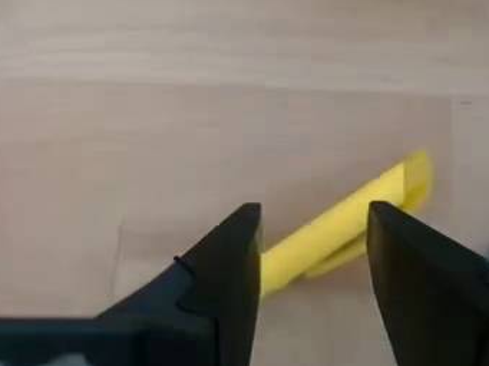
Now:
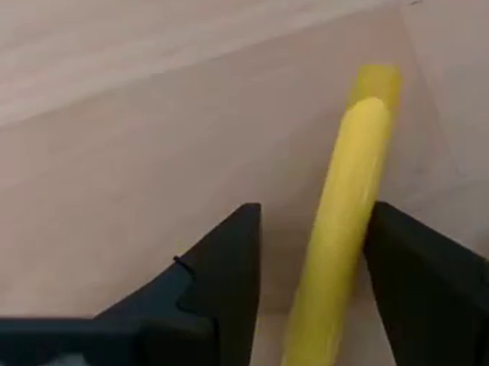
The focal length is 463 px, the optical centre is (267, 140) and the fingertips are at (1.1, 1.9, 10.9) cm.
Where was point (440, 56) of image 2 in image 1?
[468, 148]
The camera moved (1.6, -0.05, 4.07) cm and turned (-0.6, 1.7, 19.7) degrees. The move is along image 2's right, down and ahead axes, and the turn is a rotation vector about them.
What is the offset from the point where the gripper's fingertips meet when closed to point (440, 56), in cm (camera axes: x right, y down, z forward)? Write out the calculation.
Same point in image 1: (468, 148)
Lens distortion: small
Without the rotation = (468, 148) rotated by (0.6, -1.7, -19.7) degrees = (443, 78)
Shift in y = 78 - 56 = 22 px
Pixels from centre = 78 - 140 = -62 px
Depth = (focal length * move down - pixels from centre * move ahead) / shift = (463 * (-0.05) - (-62) * 4.07) / 22 = (-23.15 - (-252.34)) / 22 = 229.19 / 22 = 10.4 cm
Right of the camera = (x - centre x) * depth / focal length = (440 - 267) * 10.4 / 463 = 3.9 cm
Down from the camera = (y - centre y) * depth / focal length = (56 - 140) * 10.4 / 463 = -1.9 cm
Offset = (right, down, depth) - fingertips = (3.9, -1.9, 10.4) - (1.1, 1.9, 10.9) = (2.8, -3.8, -0.5) cm
If I closed now, would that point be between the fingertips? no
